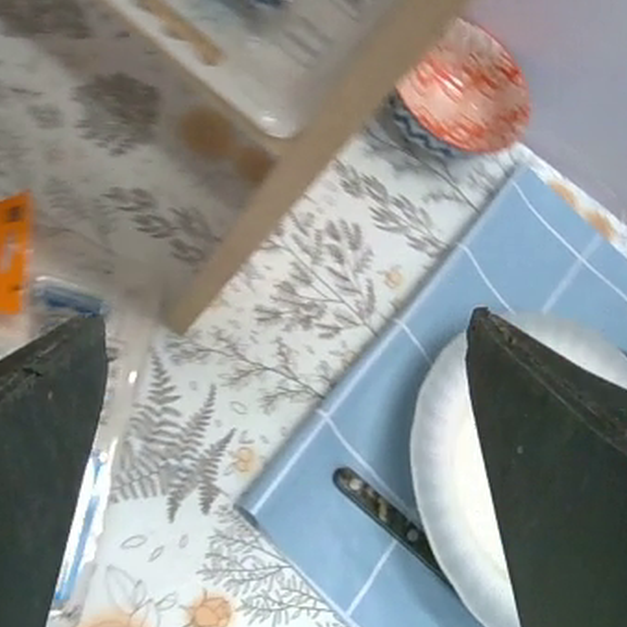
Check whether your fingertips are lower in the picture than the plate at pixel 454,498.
no
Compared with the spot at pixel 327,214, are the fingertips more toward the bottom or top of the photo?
bottom
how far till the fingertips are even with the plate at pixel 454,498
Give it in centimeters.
around 7.1 centimeters
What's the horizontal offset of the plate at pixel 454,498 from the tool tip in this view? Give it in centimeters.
9.3 centimeters to the right
